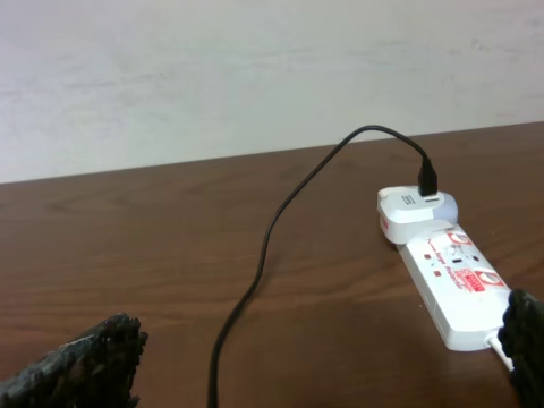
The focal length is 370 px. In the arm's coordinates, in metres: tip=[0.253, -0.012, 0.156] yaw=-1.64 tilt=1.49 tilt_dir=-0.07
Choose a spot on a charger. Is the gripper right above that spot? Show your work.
Charger: at (260, 261)
Where the gripper would land: below the image
Gap right in the image ≈ -0.059 m
Gap up in the image ≈ 0.225 m
Image right, in the arm's axes = (cos(yaw), sin(yaw)) = (cos(-1.64), sin(-1.64)) = (-0.069, -0.998)
Image up, in the arm's axes = (-sin(yaw), cos(yaw)) = (0.998, -0.069)
Move = gap right × image right + gap up × image up = -0.059 × (-0.069, -0.998) + 0.225 × (0.998, -0.069) = (0.229, 0.043) m
Goal = tip + move = (0.253, -0.012) + (0.229, 0.043) = (0.482, 0.031) m
Length of the move = √(0.229² + 0.043²) = 0.233 m
Lined up (within 0.02 m)? 0.233 ≥ 0.02, so no
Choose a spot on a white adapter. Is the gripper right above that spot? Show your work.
White adapter: at (413, 210)
Where the gripper would land: below the image
Gap right in the image ≈ 0.089 m
Gap up in the image ≈ 0.223 m
Image right, in the arm's axes = (cos(yaw), sin(yaw)) = (cos(-1.64), sin(-1.64)) = (-0.069, -0.998)
Image up, in the arm's axes = (-sin(yaw), cos(yaw)) = (0.998, -0.069)
Move = gap right × image right + gap up × image up = 0.089 × (-0.069, -0.998) + 0.223 × (0.998, -0.069) = (0.216, -0.104) m
Goal = tip + move = (0.253, -0.012) + (0.216, -0.104) = (0.469, -0.116) m
Length of the move = √(0.216² + (-0.104)²) = 0.240 m
Lined up (within 0.02 m)? 0.240 ≥ 0.02, so no
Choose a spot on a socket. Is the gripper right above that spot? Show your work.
Socket: at (458, 278)
Where the gripper would land: below the image
Gap right in the image ≈ 0.112 m
Gap up in the image ≈ 0.162 m
Image right, in the arm's axes = (cos(yaw), sin(yaw)) = (cos(-1.64), sin(-1.64)) = (-0.069, -0.998)
Image up, in the arm's axes = (-sin(yaw), cos(yaw)) = (0.998, -0.069)
Move = gap right × image right + gap up × image up = 0.112 × (-0.069, -0.998) + 0.162 × (0.998, -0.069) = (0.154, -0.123) m
Goal = tip + move = (0.253, -0.012) + (0.154, -0.123) = (0.407, -0.135) m
Length of the move = √(0.154² + (-0.123)²) = 0.197 m
Lined up (within 0.02 m)? 0.197 ≥ 0.02, so no
